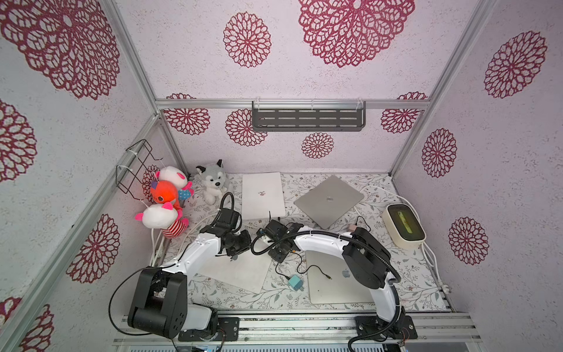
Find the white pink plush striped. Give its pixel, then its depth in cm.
(166, 217), 82.1 cm
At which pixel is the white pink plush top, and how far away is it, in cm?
(173, 174), 95.2 cm
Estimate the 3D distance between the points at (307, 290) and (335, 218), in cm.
36.1
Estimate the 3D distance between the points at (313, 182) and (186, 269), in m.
0.856
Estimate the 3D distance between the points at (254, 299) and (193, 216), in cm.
49.8
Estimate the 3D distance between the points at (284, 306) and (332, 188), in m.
0.646
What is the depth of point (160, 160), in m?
0.894
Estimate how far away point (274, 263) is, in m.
0.911
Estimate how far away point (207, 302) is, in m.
0.815
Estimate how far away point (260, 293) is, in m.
0.832
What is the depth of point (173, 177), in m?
0.954
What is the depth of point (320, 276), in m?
0.869
